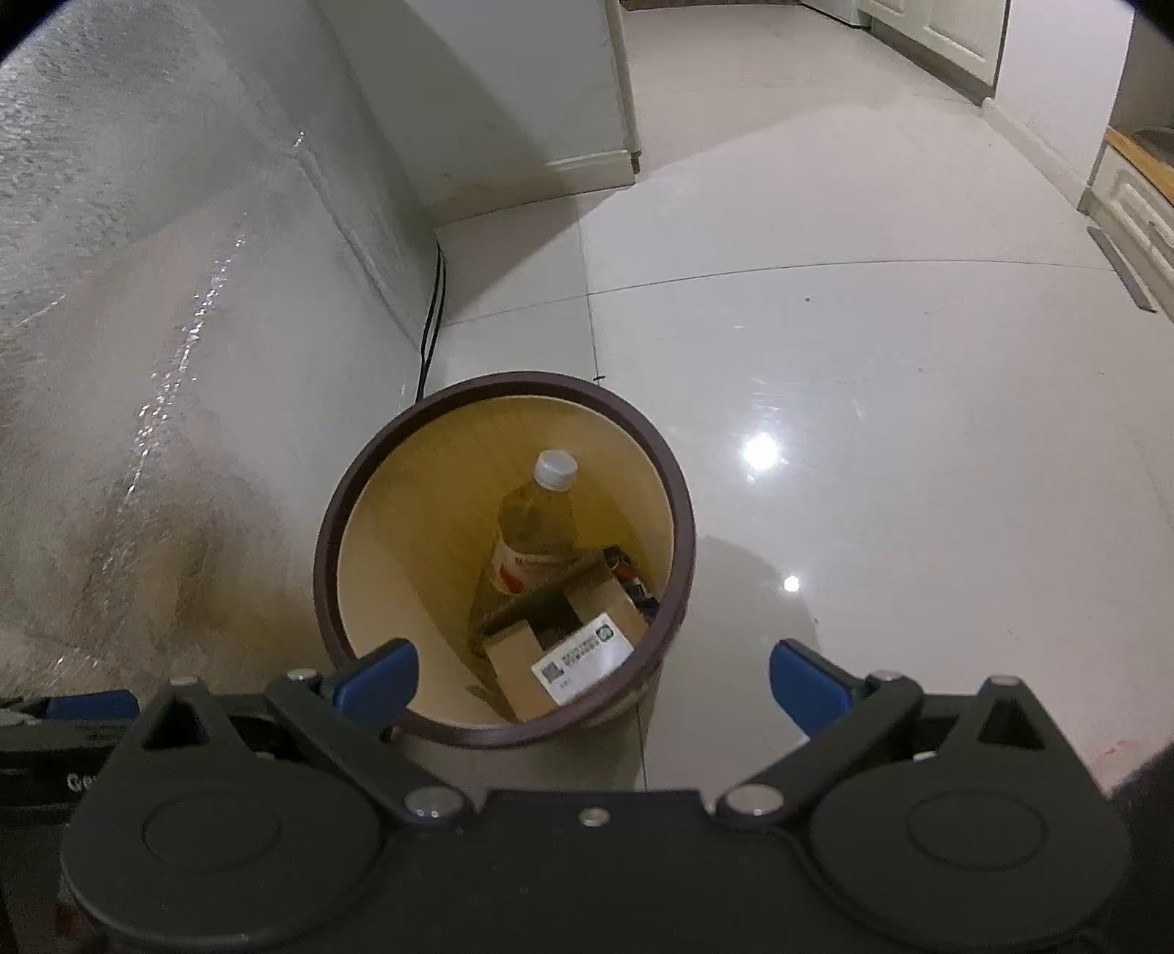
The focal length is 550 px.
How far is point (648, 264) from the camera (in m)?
0.782
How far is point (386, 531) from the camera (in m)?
0.394
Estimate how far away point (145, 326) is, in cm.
26.2
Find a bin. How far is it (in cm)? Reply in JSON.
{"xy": [405, 541], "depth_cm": 41.6}
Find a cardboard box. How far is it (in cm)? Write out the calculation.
Pixel: (564, 637)
Edge pixels: (497, 678), (630, 600)
Apparent size = √((630 − 497)² + (678 − 600)²) = 154 px
Actual size ≈ 12.8 cm
Depth = focal length × actual size / apparent size = 550 × 12.8 / 154 = 45.7 cm
